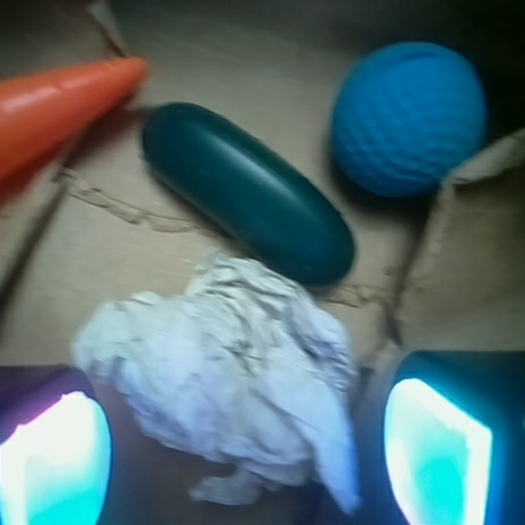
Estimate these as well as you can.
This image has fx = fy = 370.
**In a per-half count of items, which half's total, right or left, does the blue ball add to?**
right

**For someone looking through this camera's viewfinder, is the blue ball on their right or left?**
right

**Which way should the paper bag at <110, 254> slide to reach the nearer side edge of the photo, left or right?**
left

